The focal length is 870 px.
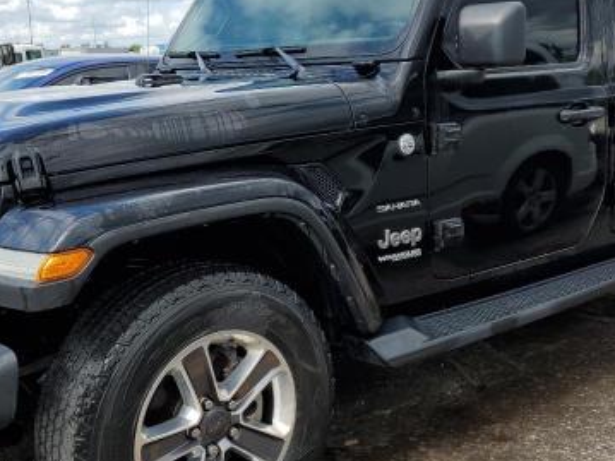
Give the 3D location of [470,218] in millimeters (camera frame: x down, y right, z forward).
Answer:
(-44, 600, 3232)

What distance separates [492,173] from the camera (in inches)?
129

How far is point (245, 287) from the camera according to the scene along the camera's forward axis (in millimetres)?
2495

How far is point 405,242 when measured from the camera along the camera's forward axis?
3.04 metres

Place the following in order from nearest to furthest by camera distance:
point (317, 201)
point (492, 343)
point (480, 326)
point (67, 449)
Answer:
point (67, 449) < point (317, 201) < point (480, 326) < point (492, 343)

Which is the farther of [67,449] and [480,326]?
[480,326]

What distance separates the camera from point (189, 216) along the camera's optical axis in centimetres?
238

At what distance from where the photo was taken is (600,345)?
453 centimetres

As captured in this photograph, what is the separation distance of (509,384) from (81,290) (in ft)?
7.56

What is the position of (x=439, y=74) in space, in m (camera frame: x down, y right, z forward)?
(-0.55, 0.46, 3.06)

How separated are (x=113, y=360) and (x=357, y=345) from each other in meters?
0.97

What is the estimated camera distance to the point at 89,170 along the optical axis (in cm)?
235

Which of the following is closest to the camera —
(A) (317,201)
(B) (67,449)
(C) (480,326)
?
(B) (67,449)

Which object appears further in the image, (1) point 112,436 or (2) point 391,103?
(2) point 391,103

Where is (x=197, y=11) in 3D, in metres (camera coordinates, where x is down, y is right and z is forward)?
(-1.04, -0.52, 4.11)

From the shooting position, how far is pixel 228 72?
3.44 metres

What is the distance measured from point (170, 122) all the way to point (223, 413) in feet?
2.81

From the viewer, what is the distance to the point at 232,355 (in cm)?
259

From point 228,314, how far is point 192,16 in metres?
2.12

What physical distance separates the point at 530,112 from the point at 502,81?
0.63 feet

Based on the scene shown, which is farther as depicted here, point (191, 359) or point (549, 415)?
point (549, 415)

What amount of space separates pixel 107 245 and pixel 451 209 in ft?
4.59

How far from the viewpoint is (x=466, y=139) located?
3.16 meters
